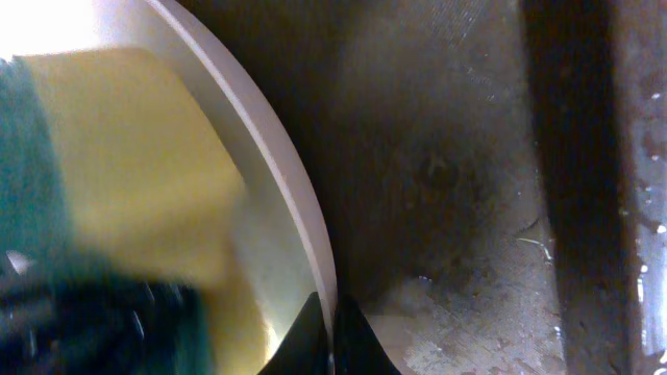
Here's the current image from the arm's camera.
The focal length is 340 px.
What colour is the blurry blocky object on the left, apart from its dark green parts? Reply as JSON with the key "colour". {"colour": "yellow"}
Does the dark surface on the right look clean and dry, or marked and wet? It looks marked and wet, with shiny patches and specks on it.
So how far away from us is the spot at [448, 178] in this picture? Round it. 0.07 metres.
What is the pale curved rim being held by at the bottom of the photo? The rim is between the dark tips of the gripper.
